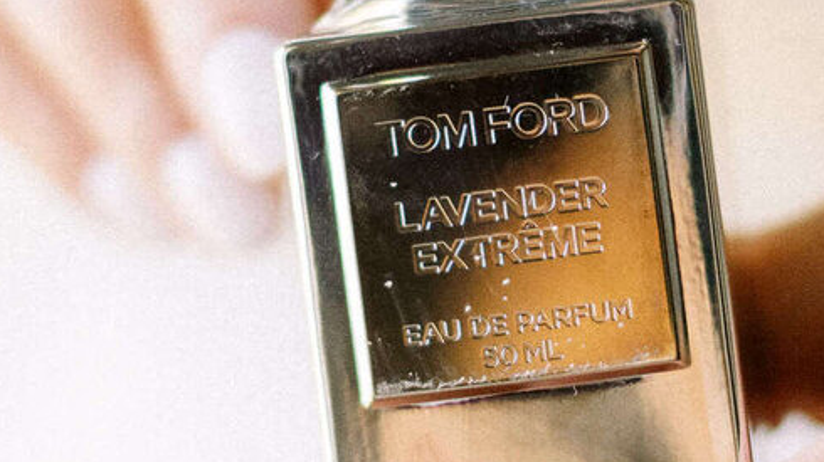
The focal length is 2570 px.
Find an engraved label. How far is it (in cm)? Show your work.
Position in the image: (505, 227)
Edge pixels: (417, 73), (589, 378)
Apparent span = sqrt((589 - 417)**2 + (378 - 73)**2) = 350 px
Physical span ~ 3.8 cm
Depth = focal length * physical span / apparent span = 2570 * 3.8 / 350 = 27.9 cm
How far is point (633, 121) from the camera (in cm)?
27.5
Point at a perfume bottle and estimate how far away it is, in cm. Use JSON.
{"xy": [508, 130], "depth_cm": 27.4}
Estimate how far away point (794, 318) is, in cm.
32.5
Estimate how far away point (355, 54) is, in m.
0.271
